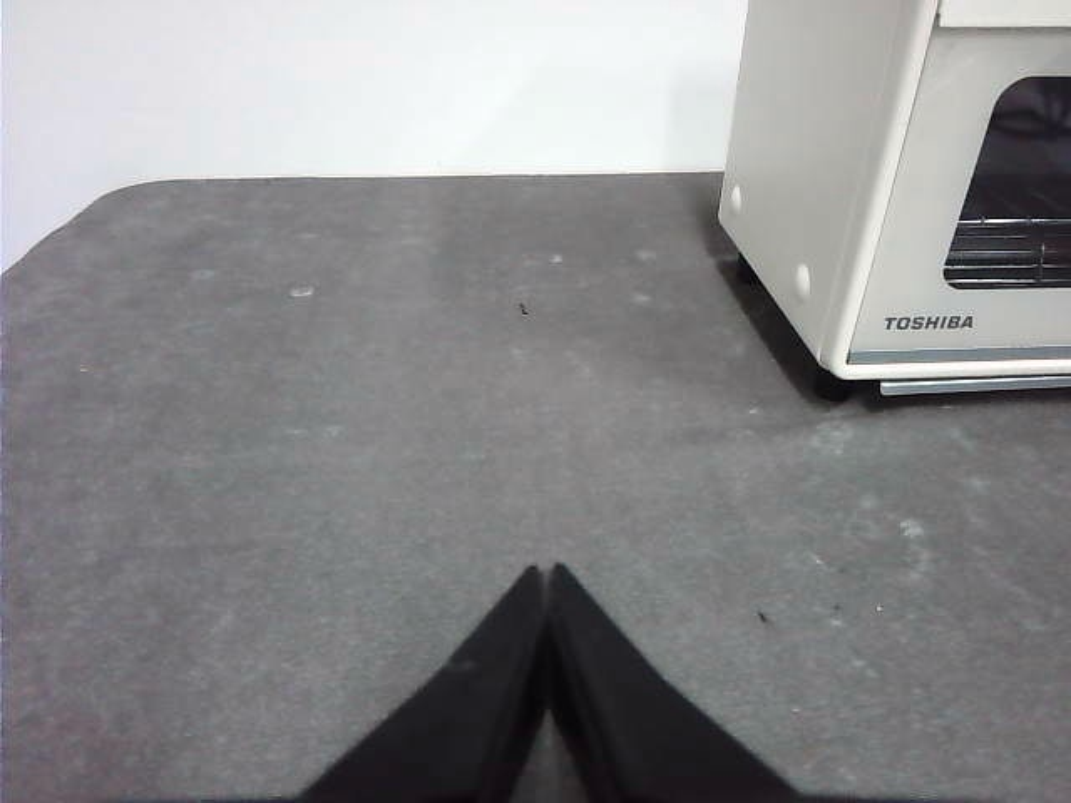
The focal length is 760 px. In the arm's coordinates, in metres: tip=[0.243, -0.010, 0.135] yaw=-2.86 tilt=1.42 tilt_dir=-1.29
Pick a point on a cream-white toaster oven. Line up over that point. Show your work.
Cream-white toaster oven: at (897, 184)
Where the gripper would land: below the picture
Offset right in the picture ≈ 0.142 m
Offset up in the picture ≈ 0.220 m
Picture right, in the arm's axes = (cos(yaw), sin(yaw)) = (cos(-2.86), sin(-2.86)) = (-0.961, -0.278)
Picture up, in the arm's axes = (-sin(yaw), cos(yaw)) = (0.278, -0.961)
Move = offset right · picture right + offset up · picture up = 0.142 · (-0.961, -0.278) + 0.220 · (0.278, -0.961) = (-0.075, -0.251) m
Target = tip + move = (0.243, -0.010) + (-0.075, -0.251) = (0.168, -0.261) m
Distance to move = √((-0.075)² + (-0.251)²) = 0.262 m
Lined up already (within 0.02 m)? 0.262 ≥ 0.02, so no
